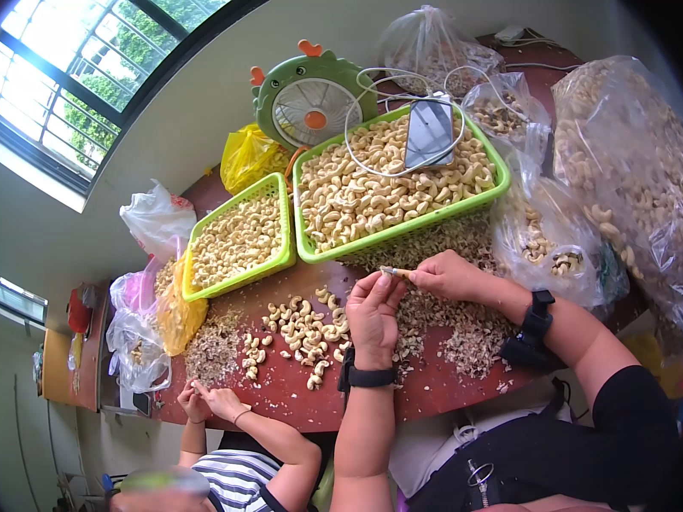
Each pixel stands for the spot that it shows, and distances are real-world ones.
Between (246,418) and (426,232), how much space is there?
1.452 feet

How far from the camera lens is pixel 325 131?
565 millimetres

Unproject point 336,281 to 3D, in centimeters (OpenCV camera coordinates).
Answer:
(-1.0, 4.8, 48.8)

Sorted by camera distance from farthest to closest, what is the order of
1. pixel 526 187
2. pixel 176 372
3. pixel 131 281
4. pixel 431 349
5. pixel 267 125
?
pixel 131 281 → pixel 176 372 → pixel 267 125 → pixel 431 349 → pixel 526 187

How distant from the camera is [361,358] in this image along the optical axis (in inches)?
12.75

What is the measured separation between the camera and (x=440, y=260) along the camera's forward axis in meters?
0.319

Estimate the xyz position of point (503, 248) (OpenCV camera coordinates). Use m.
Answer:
(0.206, -0.012, 0.286)

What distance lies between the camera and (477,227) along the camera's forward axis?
13.96 inches

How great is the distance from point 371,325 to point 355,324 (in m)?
0.024

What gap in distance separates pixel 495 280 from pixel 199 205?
105.1 centimetres

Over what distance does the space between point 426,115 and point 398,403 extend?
45.7 centimetres

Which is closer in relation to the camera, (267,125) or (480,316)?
(480,316)

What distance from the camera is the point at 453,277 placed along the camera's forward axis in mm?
303

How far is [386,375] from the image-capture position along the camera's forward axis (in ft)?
1.012

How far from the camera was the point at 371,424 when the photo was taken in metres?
0.288

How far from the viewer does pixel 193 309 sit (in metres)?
0.565

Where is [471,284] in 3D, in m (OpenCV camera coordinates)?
(0.158, 0.033, 0.291)

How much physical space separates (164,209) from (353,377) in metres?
0.816

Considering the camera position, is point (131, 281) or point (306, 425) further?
point (131, 281)

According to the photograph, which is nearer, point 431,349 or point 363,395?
point 363,395

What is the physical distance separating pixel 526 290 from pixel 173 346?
2.461 ft

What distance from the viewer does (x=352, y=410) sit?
30.7 cm

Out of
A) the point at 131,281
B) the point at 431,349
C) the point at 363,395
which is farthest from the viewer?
the point at 131,281
